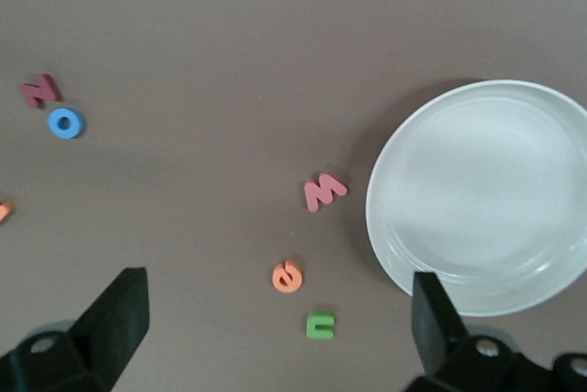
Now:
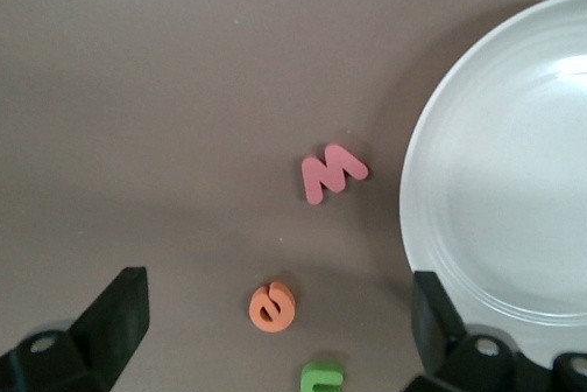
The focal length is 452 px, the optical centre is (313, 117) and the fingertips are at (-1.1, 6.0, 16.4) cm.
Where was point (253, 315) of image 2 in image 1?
[275, 282]
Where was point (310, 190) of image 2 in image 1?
[310, 203]
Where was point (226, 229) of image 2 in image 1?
[255, 228]
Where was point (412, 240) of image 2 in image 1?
[375, 235]
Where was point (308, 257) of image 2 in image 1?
[309, 244]
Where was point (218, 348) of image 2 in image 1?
[251, 304]
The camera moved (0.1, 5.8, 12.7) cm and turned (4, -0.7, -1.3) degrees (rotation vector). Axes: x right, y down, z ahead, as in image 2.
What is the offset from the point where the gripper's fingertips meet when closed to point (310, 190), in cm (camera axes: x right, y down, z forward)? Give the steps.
In image 1: (310, 203)
Lens distortion: small
Without the rotation = (310, 203) rotated by (-4, 0.7, 1.3) degrees = (313, 236)
Shift in y = 236 - 190 = 46 px
Pixels from centre = 236 - 117 = 119 px
Depth = (focal length · move down - pixels from centre · move ahead) / shift = (452 · 5.8 - 119 · 12.7) / 46 = (2621.6 - 1511.3) / 46 = 1110.3 / 46 = 24.1 cm
Right of the camera = (x - centre x) · depth / focal length = (310 - 313) · 24.1 / 452 = -0.2 cm
Down from the camera = (y - centre y) · depth / focal length = (190 - 117) · 24.1 / 452 = 3.9 cm
Offset = (right, down, depth) - fingertips = (-0.2, 3.9, 24.1) - (-1.1, 6.0, 16.4) = (0.9, -2.1, 7.7) cm
Would the fingertips close on that exact spot? no
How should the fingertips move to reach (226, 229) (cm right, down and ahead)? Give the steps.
In image 1: (255, 228)
Lens distortion: small, but there's too little parallax to triangulate reliably
Depth ≈ 25.3 cm
Right of the camera = (x - centre x) · depth / focal length = (226 - 313) · 25.3 / 452 = -4.9 cm
Down from the camera = (y - centre y) · depth / focal length = (229 - 117) · 25.3 / 452 = 6.3 cm
Offset = (right, down, depth) - fingertips = (-4.9, 6.3, 25.3) - (-1.1, 6.0, 16.4) = (-3.8, 0.3, 8.9) cm
Would the fingertips close on that exact spot? no
